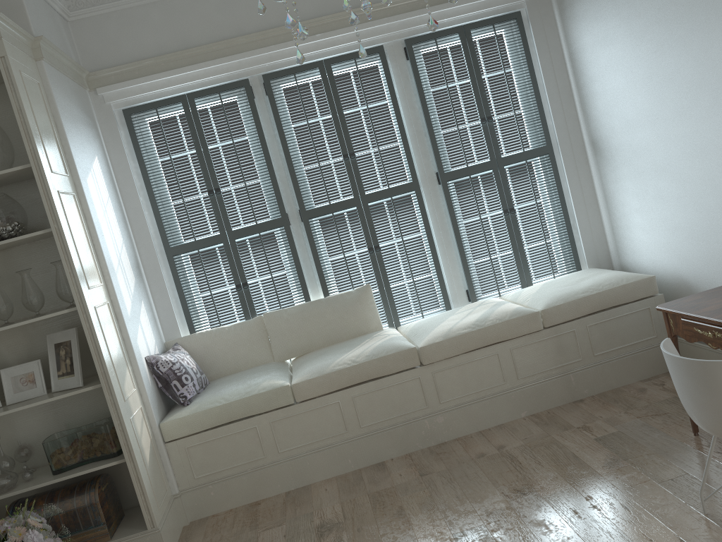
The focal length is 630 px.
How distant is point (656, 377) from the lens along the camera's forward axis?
3898 millimetres

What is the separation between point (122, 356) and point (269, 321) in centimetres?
112

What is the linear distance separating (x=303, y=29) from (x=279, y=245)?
3.05m

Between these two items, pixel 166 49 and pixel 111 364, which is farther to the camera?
pixel 166 49

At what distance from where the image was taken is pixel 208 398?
3.74 m

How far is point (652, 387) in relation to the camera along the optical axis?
12.4ft

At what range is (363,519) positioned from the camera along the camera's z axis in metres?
3.12

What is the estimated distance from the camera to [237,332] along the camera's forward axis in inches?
168

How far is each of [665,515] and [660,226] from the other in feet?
6.58

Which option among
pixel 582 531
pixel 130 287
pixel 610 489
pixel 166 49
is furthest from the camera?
pixel 166 49

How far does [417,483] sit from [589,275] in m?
1.88

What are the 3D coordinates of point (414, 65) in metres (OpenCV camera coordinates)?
(0.37, -1.43, 4.36)

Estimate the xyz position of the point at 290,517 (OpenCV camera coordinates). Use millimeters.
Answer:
(-381, 1324, 3359)

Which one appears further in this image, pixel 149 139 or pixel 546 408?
pixel 149 139

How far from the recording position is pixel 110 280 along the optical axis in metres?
3.48

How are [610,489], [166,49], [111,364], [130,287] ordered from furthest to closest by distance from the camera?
[166,49] → [130,287] → [111,364] → [610,489]

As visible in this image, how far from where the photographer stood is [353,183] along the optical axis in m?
4.37

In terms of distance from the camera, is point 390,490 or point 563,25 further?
point 563,25

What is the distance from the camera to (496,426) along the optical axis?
12.5ft

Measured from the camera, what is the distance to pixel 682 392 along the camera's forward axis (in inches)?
88.2

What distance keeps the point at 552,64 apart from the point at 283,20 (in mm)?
1938

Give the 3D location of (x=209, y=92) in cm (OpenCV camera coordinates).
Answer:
(-102, -121, 422)

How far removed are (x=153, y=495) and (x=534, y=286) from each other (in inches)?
109
